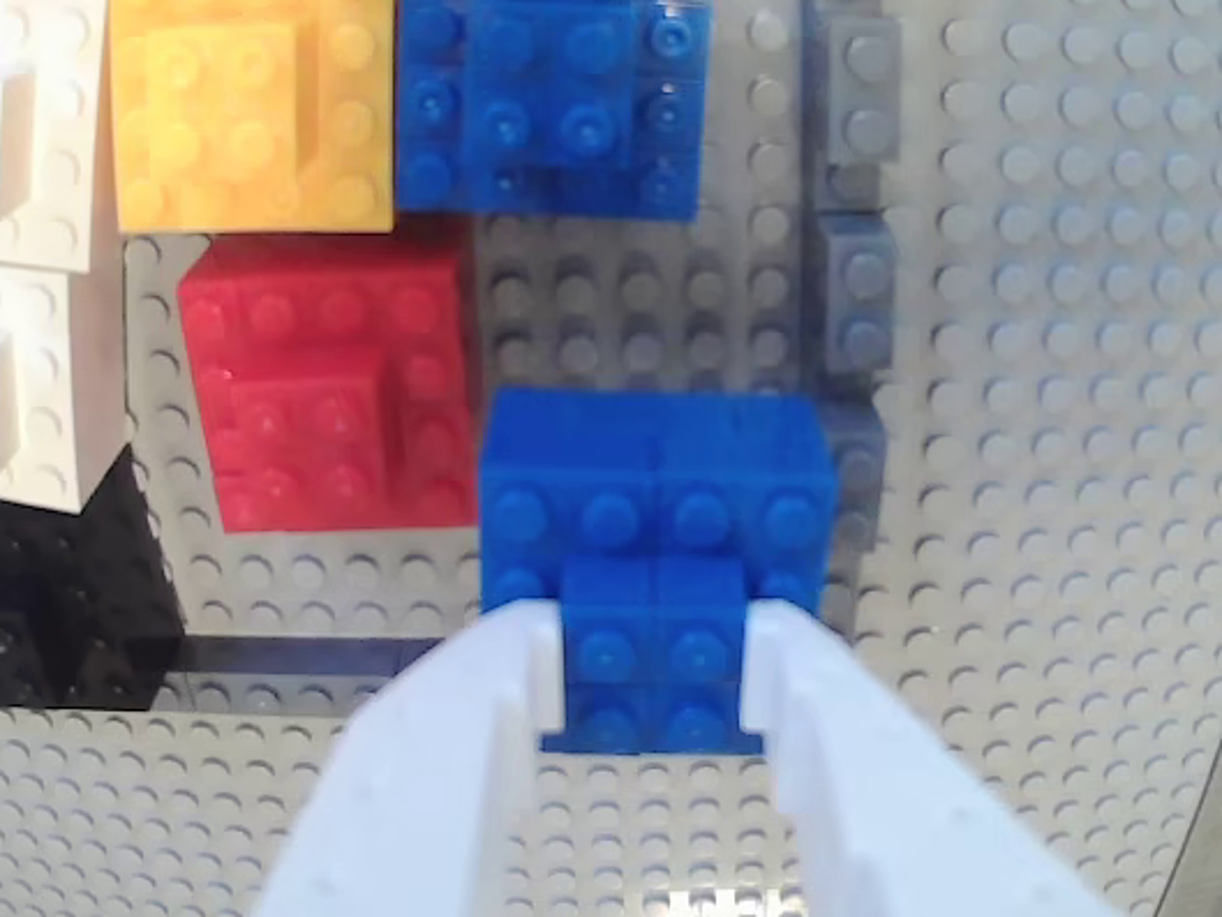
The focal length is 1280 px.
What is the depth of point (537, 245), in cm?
15.6
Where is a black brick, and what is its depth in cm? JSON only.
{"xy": [38, 569], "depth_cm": 14.7}
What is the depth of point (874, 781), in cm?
8.5
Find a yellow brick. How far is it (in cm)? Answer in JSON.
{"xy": [252, 79], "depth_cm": 11.2}
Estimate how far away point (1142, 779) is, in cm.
19.8
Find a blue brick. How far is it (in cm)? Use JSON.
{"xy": [645, 490], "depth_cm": 11.9}
